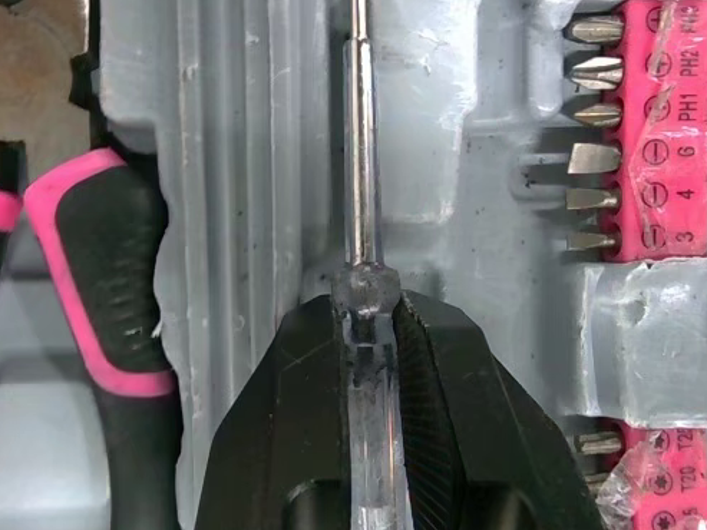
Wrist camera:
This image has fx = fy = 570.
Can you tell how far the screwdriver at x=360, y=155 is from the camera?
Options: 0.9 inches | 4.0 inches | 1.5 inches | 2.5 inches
4.0 inches
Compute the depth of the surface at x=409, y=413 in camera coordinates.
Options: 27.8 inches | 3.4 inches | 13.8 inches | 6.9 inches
3.4 inches
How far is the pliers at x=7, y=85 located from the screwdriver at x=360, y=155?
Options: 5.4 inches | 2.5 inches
2.5 inches
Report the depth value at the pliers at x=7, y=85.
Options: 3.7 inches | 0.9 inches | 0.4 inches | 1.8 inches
3.7 inches
